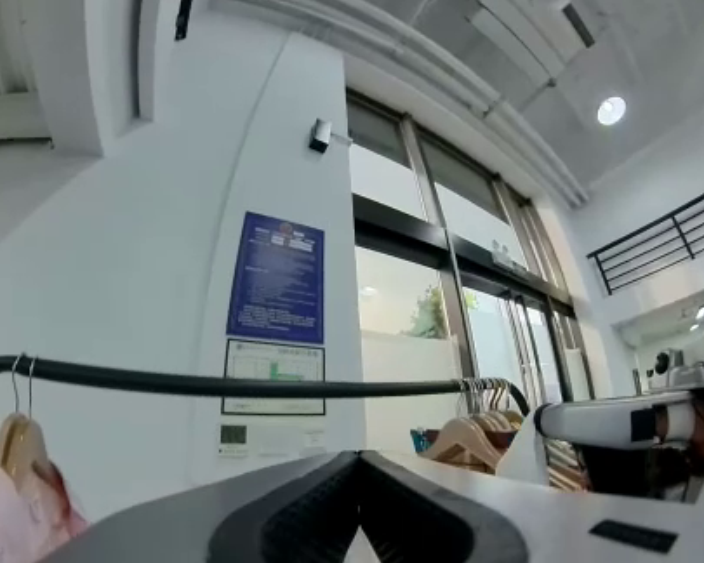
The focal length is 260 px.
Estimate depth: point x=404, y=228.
1.69 m
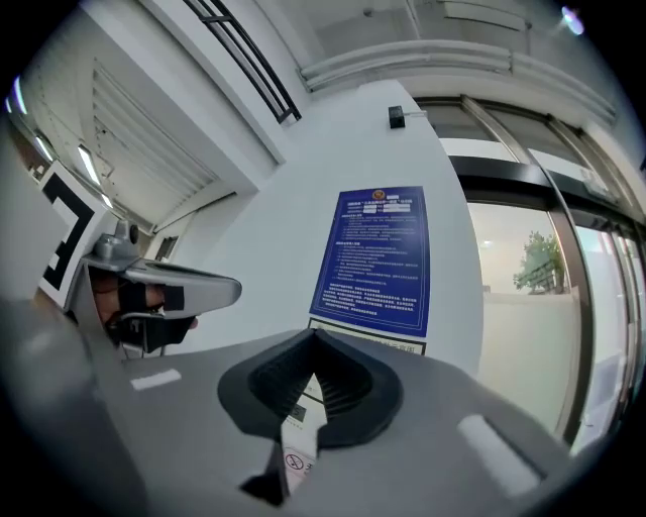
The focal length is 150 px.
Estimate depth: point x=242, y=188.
0.94 m
